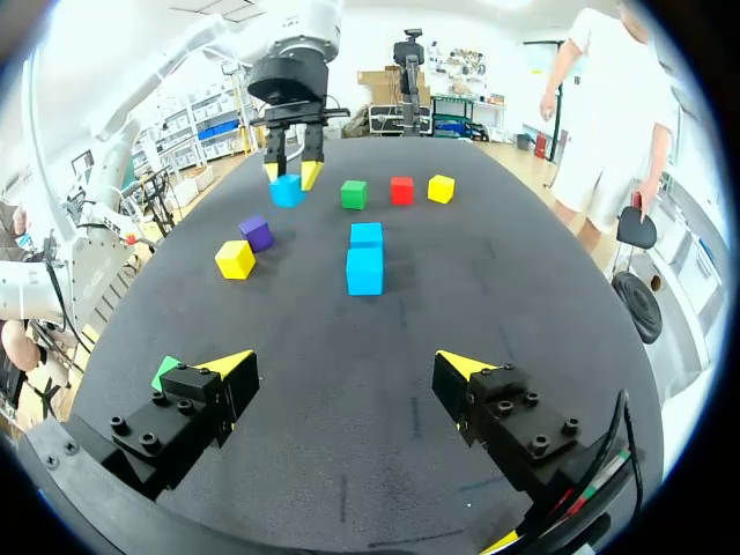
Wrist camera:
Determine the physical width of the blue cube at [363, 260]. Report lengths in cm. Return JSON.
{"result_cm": 3.0}
